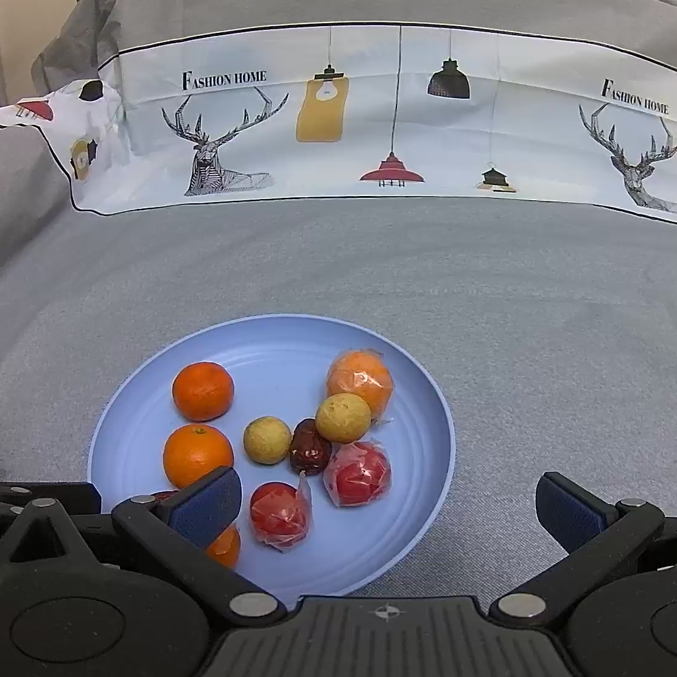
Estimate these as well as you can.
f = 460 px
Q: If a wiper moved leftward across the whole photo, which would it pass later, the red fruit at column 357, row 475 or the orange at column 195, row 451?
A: the orange
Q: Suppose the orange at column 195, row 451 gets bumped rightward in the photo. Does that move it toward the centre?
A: yes
